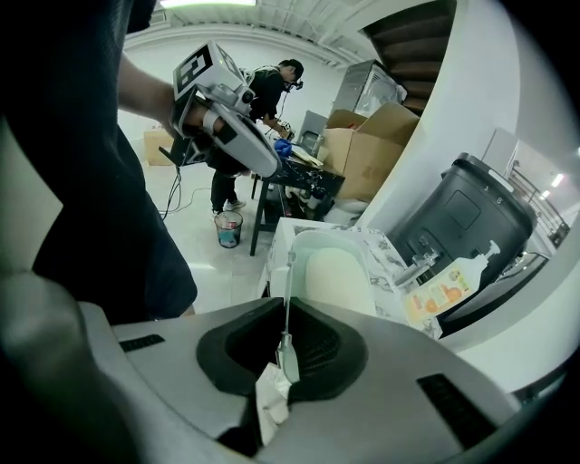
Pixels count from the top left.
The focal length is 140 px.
### How much is the distance from the spot at pixel (381, 177) to the dish near (335, 271)?
(A) 1040 mm (B) 2248 mm (C) 481 mm (D) 4862 mm
A

### Which is farther away in this picture, the spot at pixel (197, 232) or the dish near (335, 271)?
(A) the spot at pixel (197, 232) (B) the dish near (335, 271)
A

### the depth at the spot at pixel (193, 272)?
(A) 1560 mm (B) 906 mm (C) 2685 mm
B

### Tell me the distance between the spot at pixel (285, 216) and the spot at pixel (356, 343).
(A) 282 mm (B) 1107 mm (C) 559 mm (D) 2193 mm
B

### Measure the straight-line distance from the spot at pixel (367, 139) to the spot at pixel (193, 272).
(A) 2683 mm (B) 1512 mm
B

### Give the 3D distance separating the spot at pixel (299, 163) and the spot at pixel (197, 232).
(A) 559 mm (B) 1114 mm (C) 2223 mm
B

